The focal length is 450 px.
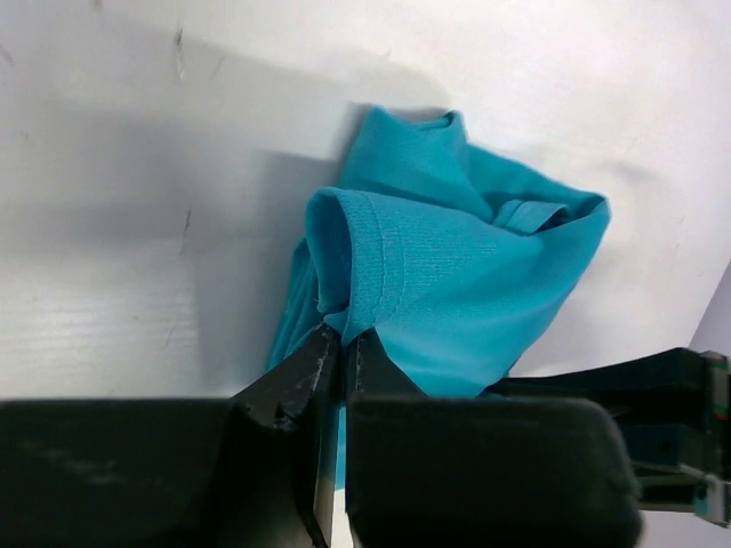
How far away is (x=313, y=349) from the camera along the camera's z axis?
110 millimetres

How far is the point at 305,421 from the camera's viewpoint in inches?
2.60

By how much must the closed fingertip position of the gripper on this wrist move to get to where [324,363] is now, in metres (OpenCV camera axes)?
(-0.003, 0.003, -0.049)

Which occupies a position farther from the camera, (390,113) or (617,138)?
(617,138)

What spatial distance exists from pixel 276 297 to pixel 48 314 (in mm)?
81

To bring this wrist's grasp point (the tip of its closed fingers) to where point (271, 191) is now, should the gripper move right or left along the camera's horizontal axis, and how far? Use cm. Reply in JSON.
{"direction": "left", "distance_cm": 3.0}

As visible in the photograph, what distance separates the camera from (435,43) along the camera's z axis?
19.3 cm

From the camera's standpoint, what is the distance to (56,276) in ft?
0.454

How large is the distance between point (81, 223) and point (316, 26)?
0.340 ft

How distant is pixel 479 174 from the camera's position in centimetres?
23.3

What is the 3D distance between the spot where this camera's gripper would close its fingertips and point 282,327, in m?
0.053

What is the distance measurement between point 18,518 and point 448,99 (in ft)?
0.705

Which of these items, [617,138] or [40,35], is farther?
[617,138]

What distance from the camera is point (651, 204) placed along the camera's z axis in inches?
15.91

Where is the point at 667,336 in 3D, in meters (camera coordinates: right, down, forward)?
(0.422, 0.084, 0.619)

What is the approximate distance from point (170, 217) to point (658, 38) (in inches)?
13.34

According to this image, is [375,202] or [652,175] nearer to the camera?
[375,202]

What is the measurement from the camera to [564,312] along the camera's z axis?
14.81 inches

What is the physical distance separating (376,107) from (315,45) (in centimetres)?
3.3

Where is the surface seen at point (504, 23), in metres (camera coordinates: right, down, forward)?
(0.066, -0.122, 0.213)

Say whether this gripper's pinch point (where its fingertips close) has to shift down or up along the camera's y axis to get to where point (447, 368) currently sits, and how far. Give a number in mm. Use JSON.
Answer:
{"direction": "down", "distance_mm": 24}

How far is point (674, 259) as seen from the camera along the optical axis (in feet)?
1.659

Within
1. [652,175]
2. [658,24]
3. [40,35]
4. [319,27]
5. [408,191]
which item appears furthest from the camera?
[652,175]

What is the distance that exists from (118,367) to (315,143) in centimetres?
11.2

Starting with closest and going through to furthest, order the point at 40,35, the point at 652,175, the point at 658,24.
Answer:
the point at 40,35 → the point at 658,24 → the point at 652,175

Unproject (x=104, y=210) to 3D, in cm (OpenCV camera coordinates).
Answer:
(-8.2, -2.1, 13.9)

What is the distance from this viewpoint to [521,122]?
24.9 cm
